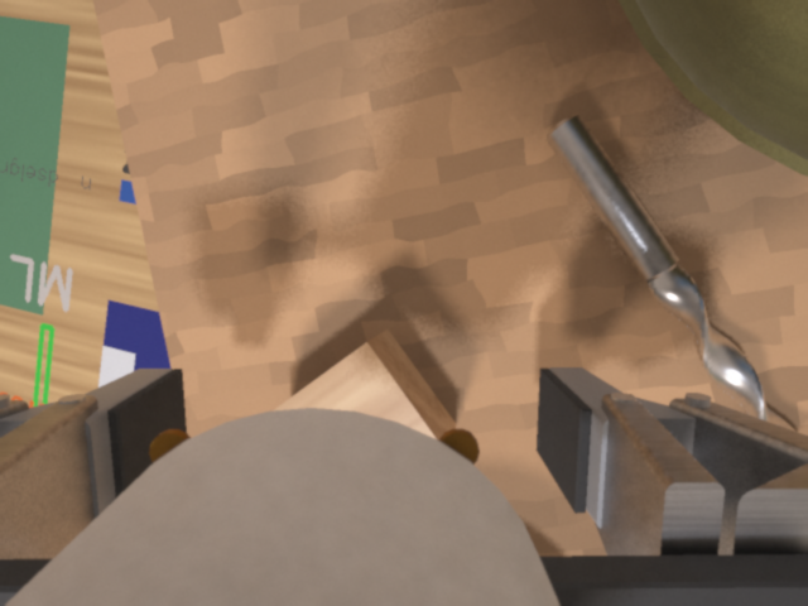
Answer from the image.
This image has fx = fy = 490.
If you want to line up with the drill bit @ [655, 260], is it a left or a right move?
right
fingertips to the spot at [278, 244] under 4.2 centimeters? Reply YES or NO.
NO
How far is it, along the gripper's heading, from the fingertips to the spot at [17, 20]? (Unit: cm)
7 centimeters
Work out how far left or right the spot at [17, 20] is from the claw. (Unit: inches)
5 inches to the left
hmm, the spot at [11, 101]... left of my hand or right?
left
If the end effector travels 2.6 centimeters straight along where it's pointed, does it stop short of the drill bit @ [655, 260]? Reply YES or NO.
NO
